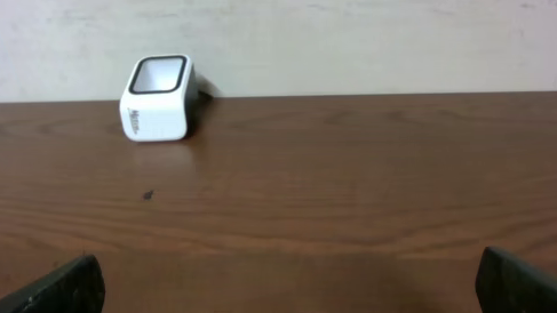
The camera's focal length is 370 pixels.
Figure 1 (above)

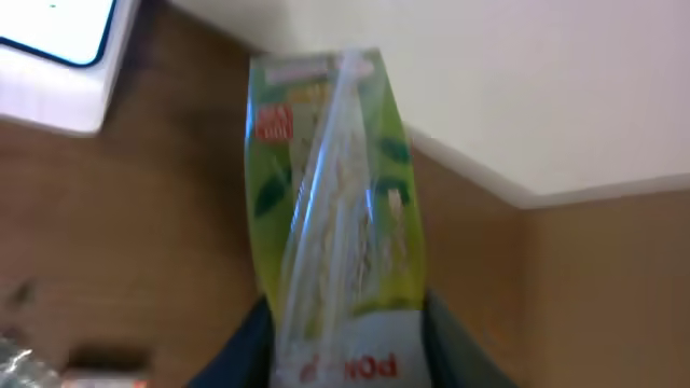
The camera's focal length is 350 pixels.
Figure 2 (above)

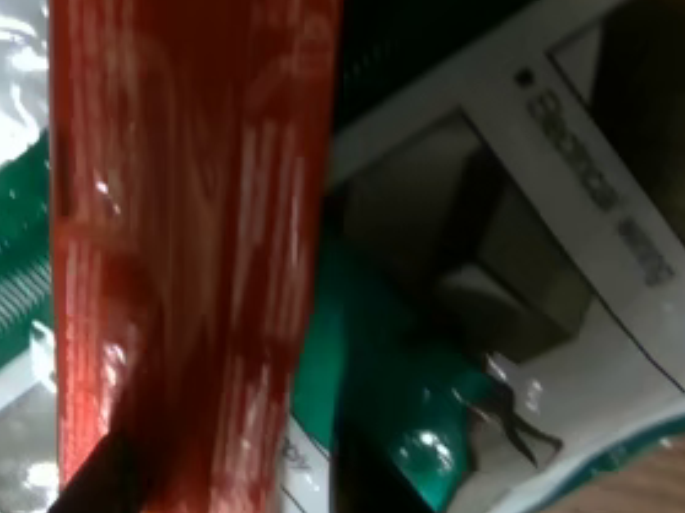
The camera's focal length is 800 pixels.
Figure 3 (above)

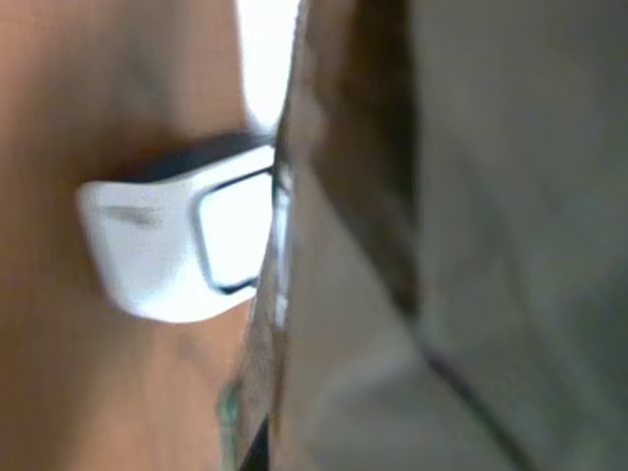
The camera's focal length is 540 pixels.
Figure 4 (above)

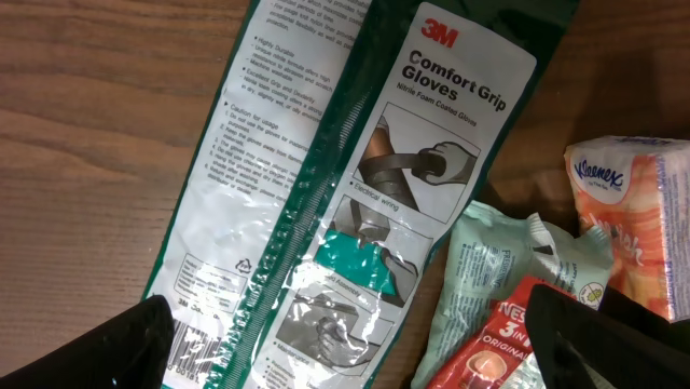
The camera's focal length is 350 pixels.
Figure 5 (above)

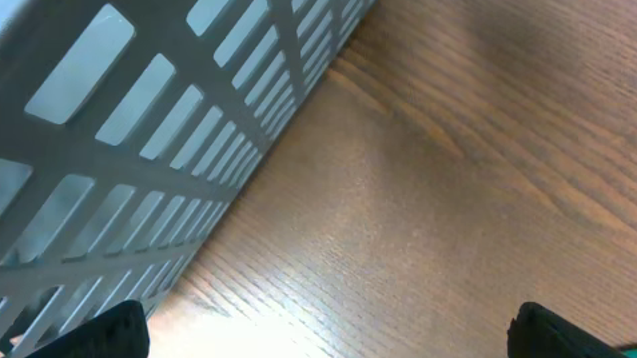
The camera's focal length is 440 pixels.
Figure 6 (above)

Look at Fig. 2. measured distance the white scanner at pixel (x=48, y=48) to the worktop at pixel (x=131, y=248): 14.7 centimetres
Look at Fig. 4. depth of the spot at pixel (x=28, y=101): 26.3 centimetres
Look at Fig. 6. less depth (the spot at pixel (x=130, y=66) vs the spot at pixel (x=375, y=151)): The spot at pixel (x=130, y=66)
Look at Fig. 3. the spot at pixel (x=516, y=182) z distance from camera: 9.2 centimetres
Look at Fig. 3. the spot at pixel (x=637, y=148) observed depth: 8.9 centimetres
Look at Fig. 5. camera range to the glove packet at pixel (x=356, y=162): 16.6 centimetres
